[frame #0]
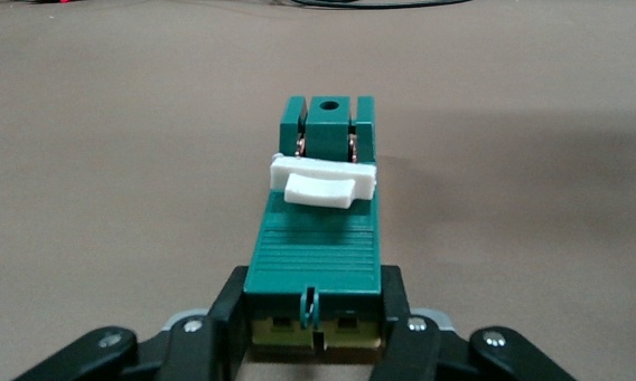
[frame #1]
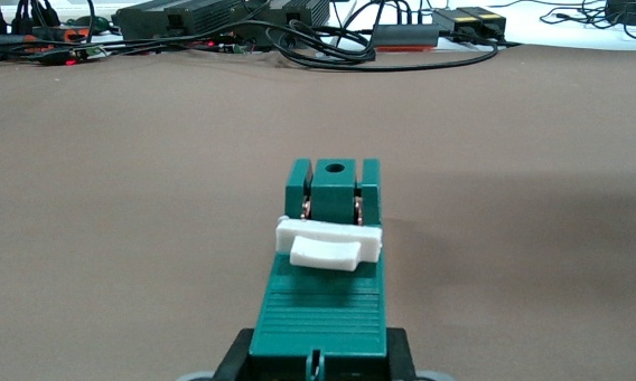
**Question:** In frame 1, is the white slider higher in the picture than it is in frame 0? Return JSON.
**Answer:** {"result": "no"}

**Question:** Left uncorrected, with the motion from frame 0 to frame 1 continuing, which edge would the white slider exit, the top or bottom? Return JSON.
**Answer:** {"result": "bottom"}

